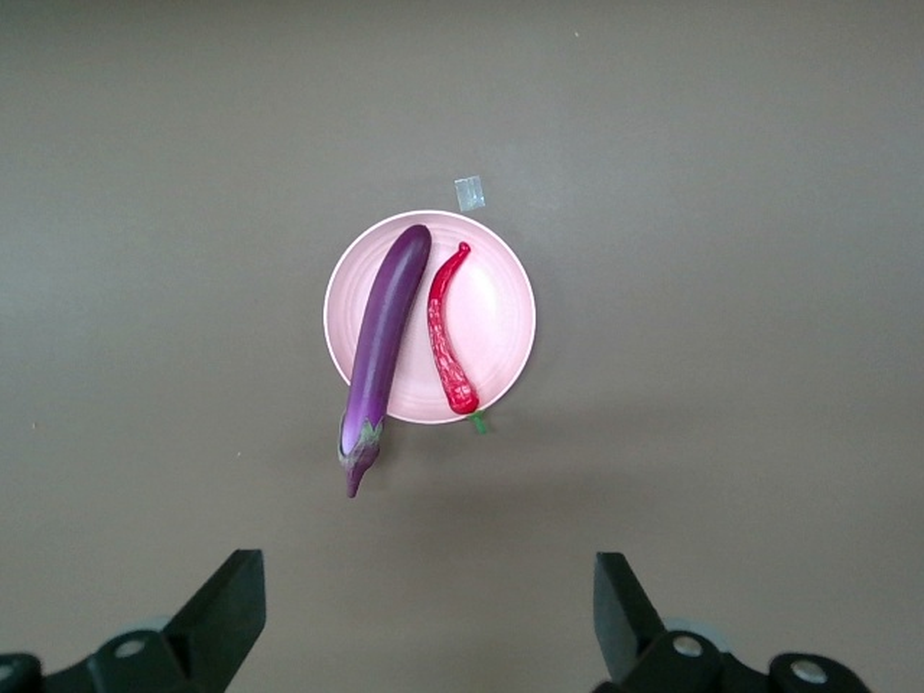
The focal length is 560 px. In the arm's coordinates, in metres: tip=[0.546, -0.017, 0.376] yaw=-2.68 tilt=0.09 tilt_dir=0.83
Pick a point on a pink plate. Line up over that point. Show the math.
Pink plate: at (488, 299)
Spot straight below the gripper: (488, 371)
Gap right in the picture ≈ 0.002 m
Gap up in the picture ≈ 0.067 m
Picture right, in the arm's axes = (cos(yaw), sin(yaw)) = (cos(-2.68), sin(-2.68)) = (-0.895, -0.445)
Picture up, in the arm's axes = (-sin(yaw), cos(yaw)) = (0.445, -0.895)
Move = gap right · picture right + gap up · picture up = 0.002 · (-0.895, -0.445) + 0.067 · (0.445, -0.895) = (0.028, -0.061) m
New position = tip + move = (0.546, -0.017) + (0.028, -0.061) = (0.574, -0.078) m
Length of the move = √(0.028² + (-0.061)²) = 0.067 m
Lined up to begin with (within 0.02 m)? 0.067 ≥ 0.02, so no
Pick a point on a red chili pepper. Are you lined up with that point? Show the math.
Red chili pepper: at (459, 390)
Spot straight below the gripper: (488, 371)
Gap right in the picture ≈ -0.025 m
Gap up in the picture ≈ -0.013 m
Picture right, in the arm's axes = (cos(yaw), sin(yaw)) = (cos(-2.68), sin(-2.68)) = (-0.895, -0.445)
Picture up, in the arm's axes = (-sin(yaw), cos(yaw)) = (0.445, -0.895)
Move = gap right · picture right + gap up · picture up = -0.025 · (-0.895, -0.445) + (-0.013) · (0.445, -0.895) = (0.017, 0.023) m
New position = tip + move = (0.546, -0.017) + (0.017, 0.023) = (0.563, 0.006) m
Length of the move = √(0.017² + 0.023²) = 0.029 m
Lined up (within 0.02 m)? 0.029 ≥ 0.02, so no
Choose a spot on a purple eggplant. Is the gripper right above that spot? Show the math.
Purple eggplant: at (399, 275)
Spot straight below the gripper: (488, 371)
Gap right in the picture ≈ -0.077 m
Gap up in the picture ≈ 0.092 m
Picture right, in the arm's axes = (cos(yaw), sin(yaw)) = (cos(-2.68), sin(-2.68)) = (-0.895, -0.445)
Picture up, in the arm's axes = (-sin(yaw), cos(yaw)) = (0.445, -0.895)
Move = gap right · picture right + gap up · picture up = -0.077 · (-0.895, -0.445) + 0.092 · (0.445, -0.895) = (0.110, -0.048) m
New position = tip + move = (0.546, -0.017) + (0.110, -0.048) = (0.656, -0.065) m
Length of the move = √(0.110² + (-0.048)²) = 0.120 m
Lined up (within 0.02 m)? 0.120 ≥ 0.02, so no
